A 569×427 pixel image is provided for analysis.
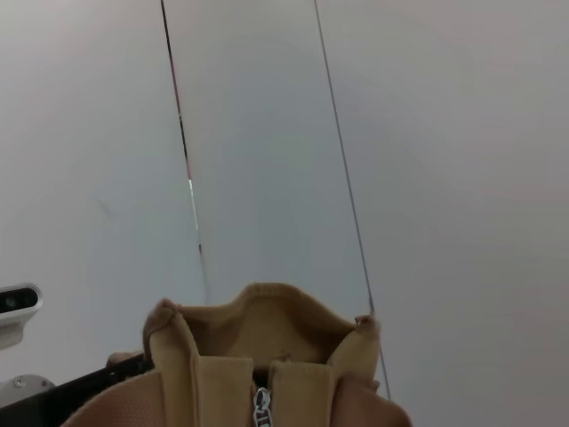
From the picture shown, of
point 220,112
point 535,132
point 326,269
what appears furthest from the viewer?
point 220,112

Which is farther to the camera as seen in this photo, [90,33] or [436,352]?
[90,33]

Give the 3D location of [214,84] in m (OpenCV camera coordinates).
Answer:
(-0.133, -0.230, 0.948)

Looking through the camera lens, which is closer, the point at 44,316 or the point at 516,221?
the point at 516,221

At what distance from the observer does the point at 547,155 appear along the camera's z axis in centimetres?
53.8

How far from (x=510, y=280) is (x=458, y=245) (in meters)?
0.07

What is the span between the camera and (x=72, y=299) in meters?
0.86

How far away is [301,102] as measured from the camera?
787mm

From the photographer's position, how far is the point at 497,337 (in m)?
0.57

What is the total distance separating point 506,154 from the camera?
0.57 meters

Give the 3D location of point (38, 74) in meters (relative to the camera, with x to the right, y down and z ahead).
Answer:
(-0.422, -0.235, 0.911)

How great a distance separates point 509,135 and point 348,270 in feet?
0.88

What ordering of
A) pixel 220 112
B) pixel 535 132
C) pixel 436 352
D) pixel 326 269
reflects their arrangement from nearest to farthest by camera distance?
pixel 535 132 → pixel 436 352 → pixel 326 269 → pixel 220 112

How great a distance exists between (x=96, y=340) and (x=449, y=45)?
67.7cm

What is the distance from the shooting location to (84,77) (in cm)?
95.3

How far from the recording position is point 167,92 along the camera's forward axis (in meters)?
1.03

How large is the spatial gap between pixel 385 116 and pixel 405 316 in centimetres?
24.9

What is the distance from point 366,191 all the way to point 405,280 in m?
0.13

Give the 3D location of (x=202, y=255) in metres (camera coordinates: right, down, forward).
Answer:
(-0.161, 0.075, 0.984)

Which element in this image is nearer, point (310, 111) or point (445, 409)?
point (445, 409)

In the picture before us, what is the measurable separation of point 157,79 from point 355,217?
531 mm

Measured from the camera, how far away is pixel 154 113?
1008 mm

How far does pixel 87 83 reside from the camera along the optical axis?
3.126 ft
